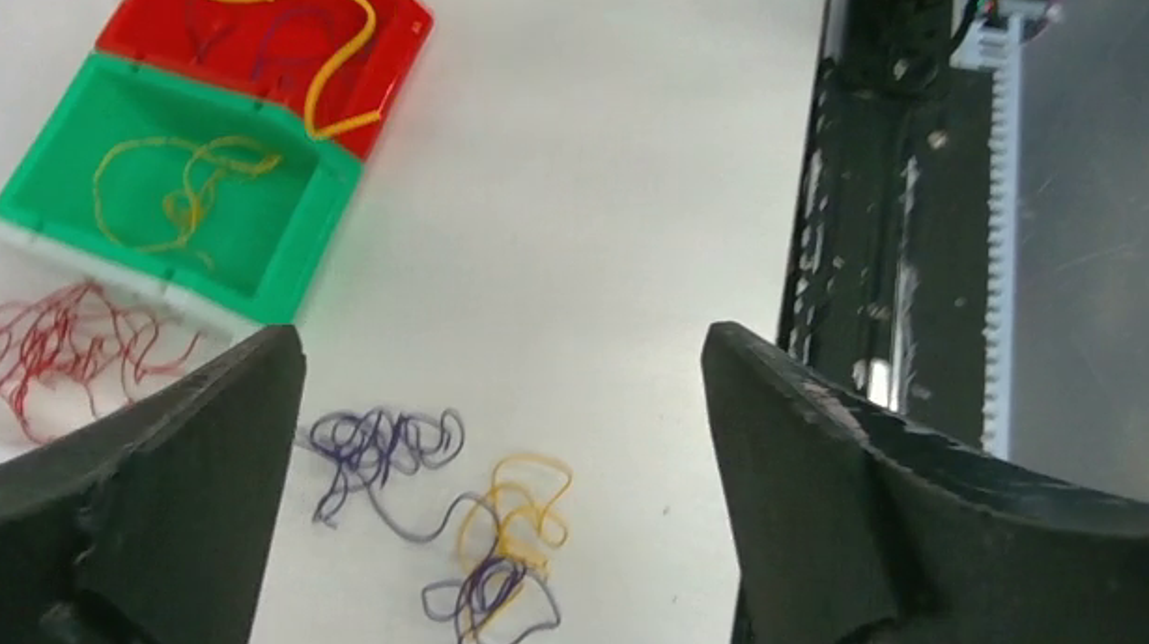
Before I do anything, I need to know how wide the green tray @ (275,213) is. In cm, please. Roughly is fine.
12 centimetres
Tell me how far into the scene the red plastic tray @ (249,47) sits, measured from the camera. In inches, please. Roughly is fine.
23 inches
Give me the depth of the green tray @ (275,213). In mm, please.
541 millimetres
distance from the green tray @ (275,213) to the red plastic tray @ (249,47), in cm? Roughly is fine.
14 centimetres
